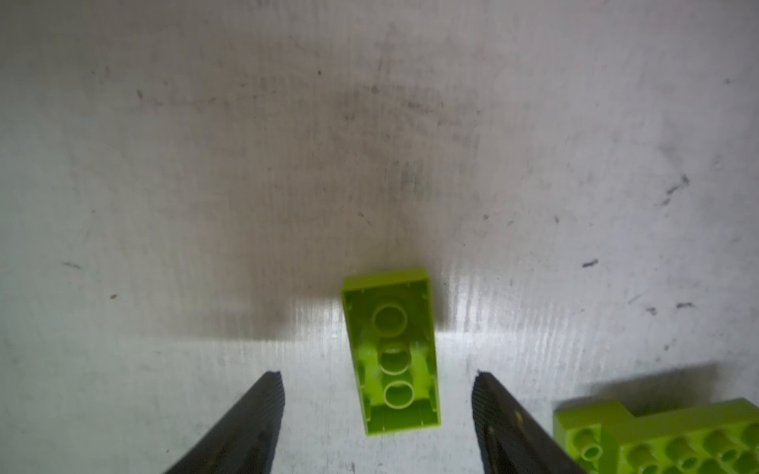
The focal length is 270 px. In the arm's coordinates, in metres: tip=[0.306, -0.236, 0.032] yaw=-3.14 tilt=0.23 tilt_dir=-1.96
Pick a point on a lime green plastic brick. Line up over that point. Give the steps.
Lime green plastic brick: pixel (389, 353)
Where the gripper would land: (376, 369)
Offset right in the picture ≈ 0.005 m
Offset up in the picture ≈ 0.007 m
Picture right, in the arm's axes = (cos(yaw), sin(yaw)) = (cos(-3.14), sin(-3.14)) = (-1.000, -0.002)
Picture up, in the arm's axes = (-sin(yaw), cos(yaw)) = (0.002, -1.000)
Move = offset right * picture right + offset up * picture up = 0.005 * (-1.000, -0.002) + 0.007 * (0.002, -1.000) = (-0.005, -0.007) m
Target = tip + move = (0.306, -0.236) + (-0.005, -0.007) = (0.301, -0.243) m
Distance to move = sqrt((-0.005)^2 + (-0.007)^2) = 0.009 m
Lined up to begin with (within 0.02 m)? 0.009 < 0.02, so yes
